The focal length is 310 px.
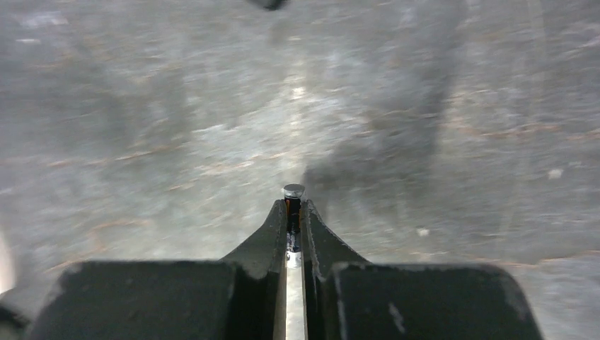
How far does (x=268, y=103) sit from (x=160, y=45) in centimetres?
6.7

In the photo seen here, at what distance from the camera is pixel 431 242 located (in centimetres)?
14.8

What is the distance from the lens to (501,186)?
12.9 cm

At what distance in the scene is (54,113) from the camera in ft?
0.678

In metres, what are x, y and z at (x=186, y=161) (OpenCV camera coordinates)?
(-0.067, -0.006, 0.182)

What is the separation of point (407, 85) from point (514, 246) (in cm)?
8.7

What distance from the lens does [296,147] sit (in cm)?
15.5

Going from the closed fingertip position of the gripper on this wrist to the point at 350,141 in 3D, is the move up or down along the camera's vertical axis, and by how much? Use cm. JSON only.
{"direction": "up", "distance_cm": 3.1}

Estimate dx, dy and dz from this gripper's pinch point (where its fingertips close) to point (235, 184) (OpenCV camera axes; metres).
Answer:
(-0.034, -0.009, 0.026)

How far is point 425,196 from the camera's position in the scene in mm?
141

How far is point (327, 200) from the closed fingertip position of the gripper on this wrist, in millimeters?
20

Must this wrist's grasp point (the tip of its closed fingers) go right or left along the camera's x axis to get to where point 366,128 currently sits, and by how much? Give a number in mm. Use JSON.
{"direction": "right", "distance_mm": 32}

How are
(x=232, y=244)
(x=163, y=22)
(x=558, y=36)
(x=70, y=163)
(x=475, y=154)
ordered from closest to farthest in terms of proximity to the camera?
(x=558, y=36), (x=475, y=154), (x=163, y=22), (x=232, y=244), (x=70, y=163)

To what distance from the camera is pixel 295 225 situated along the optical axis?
0.133 metres

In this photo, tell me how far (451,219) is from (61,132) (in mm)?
251

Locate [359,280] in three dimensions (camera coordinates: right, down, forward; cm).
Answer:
(0.7, 1.2, 3.3)

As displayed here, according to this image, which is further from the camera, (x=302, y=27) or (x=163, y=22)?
(x=163, y=22)

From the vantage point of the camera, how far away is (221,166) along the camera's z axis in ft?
0.574

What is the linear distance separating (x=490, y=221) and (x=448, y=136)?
0.144 feet

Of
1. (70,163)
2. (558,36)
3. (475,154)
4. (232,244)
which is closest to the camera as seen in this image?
(558,36)

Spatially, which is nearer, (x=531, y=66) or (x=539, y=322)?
(x=531, y=66)

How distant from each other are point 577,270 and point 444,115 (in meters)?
0.089

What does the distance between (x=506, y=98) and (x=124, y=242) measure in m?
0.254

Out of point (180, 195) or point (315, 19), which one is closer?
point (315, 19)

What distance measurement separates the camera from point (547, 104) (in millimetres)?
114

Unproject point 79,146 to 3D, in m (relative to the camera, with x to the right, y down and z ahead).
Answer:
(-0.151, -0.017, 0.210)

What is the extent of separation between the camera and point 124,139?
0.634ft
